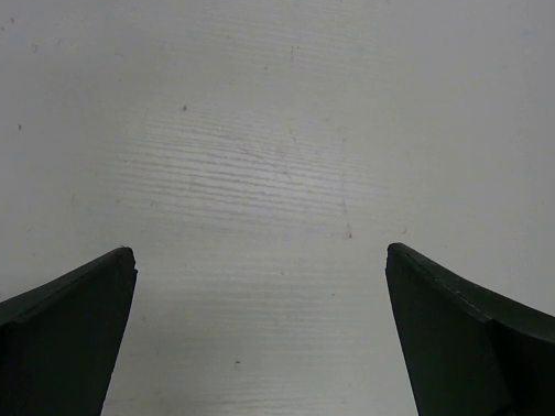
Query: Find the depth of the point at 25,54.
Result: 22.9 centimetres.
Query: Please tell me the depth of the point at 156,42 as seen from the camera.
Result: Around 24.7 centimetres.
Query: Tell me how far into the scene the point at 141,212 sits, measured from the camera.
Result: It's roughly 23.8 centimetres from the lens.
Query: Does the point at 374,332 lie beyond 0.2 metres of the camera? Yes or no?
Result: yes
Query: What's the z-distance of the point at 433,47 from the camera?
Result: Approximately 29.3 centimetres.
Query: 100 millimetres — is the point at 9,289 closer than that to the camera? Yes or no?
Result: no
